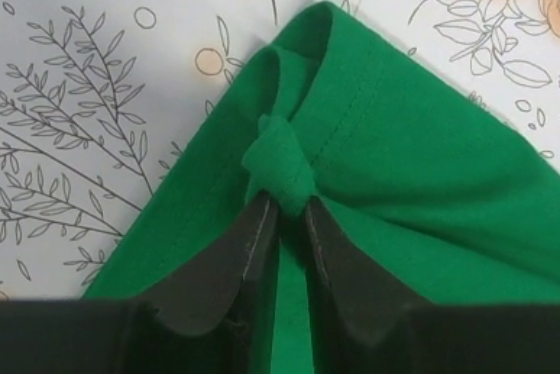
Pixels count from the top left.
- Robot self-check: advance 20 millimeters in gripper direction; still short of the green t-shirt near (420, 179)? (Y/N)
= Y.
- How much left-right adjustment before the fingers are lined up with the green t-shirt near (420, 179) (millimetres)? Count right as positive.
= 44
